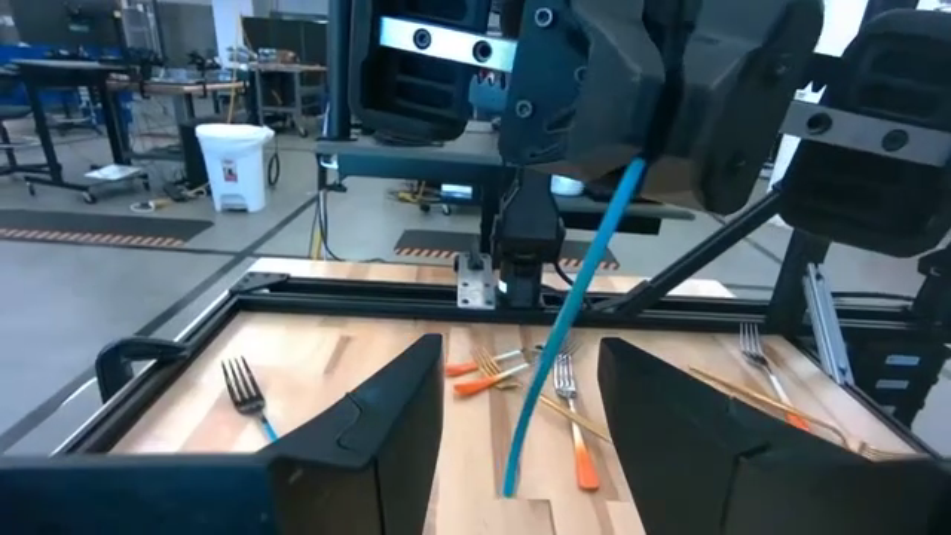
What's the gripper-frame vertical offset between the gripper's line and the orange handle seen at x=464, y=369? 22.4 centimeters down
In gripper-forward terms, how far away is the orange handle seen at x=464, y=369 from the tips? 36.3 centimeters
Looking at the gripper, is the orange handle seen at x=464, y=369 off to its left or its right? left
